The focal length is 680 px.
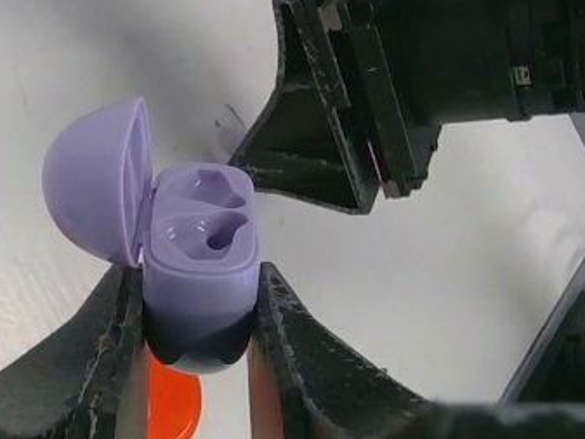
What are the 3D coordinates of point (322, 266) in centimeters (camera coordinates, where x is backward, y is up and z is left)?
(-37.0, -2.5, -1.5)

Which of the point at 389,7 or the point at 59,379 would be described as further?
the point at 389,7

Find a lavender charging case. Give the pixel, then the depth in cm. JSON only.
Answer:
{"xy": [198, 261], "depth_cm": 11.0}

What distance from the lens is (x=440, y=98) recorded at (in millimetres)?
257

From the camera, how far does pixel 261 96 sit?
37.7cm

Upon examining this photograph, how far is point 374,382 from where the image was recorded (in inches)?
3.31

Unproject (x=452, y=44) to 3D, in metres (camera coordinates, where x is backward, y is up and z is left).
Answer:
(-0.245, 0.061, -0.055)

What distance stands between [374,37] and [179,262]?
15.4 centimetres

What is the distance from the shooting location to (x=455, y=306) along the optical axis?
45.7 centimetres

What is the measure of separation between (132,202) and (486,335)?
40.3cm

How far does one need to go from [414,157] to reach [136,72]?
13.6 centimetres

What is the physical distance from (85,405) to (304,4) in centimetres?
19.4

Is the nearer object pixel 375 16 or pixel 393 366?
pixel 375 16

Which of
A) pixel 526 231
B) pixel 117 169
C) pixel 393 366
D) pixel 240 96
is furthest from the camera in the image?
pixel 526 231

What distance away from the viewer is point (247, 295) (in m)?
0.113

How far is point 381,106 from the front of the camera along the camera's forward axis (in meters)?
0.256

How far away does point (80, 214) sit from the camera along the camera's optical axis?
108mm

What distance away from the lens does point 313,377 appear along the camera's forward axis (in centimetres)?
8.5
